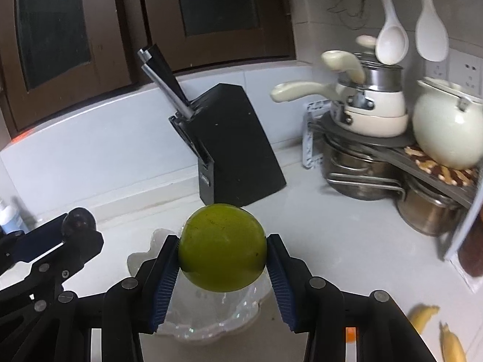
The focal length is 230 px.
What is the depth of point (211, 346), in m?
0.227
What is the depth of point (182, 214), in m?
0.461
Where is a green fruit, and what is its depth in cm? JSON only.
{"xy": [222, 247], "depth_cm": 10.1}
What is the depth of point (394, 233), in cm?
31.4
